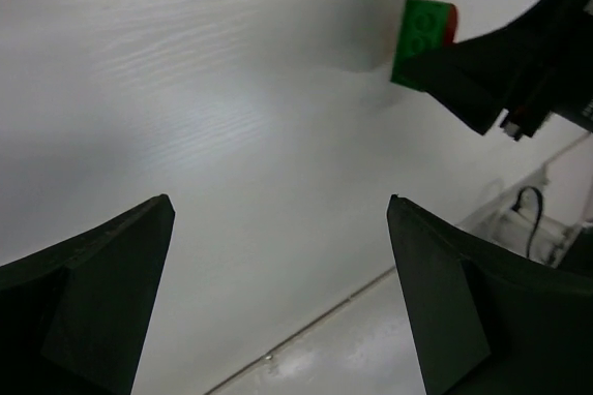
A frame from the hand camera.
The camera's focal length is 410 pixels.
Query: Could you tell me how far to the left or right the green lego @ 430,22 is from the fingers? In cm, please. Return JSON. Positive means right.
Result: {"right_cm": 10.3}
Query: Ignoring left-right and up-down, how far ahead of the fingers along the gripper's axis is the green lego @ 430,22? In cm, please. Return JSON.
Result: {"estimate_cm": 17.5}
